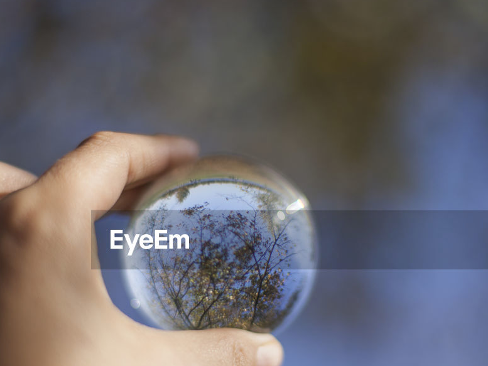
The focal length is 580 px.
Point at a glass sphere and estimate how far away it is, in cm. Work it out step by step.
Location: (222, 247)
Opposite edges: (123, 260), (314, 236)
Apparent size = sqrt((314 - 123)^2 + (260 - 236)^2) = 193 px
Physical size: about 6.0 cm
Distance from the camera = focal length * physical size / apparent size = 580 * 6.0 / 193 = 18.0 cm
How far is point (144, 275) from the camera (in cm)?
17.9
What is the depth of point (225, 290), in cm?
17.6
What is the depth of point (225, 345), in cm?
16.8
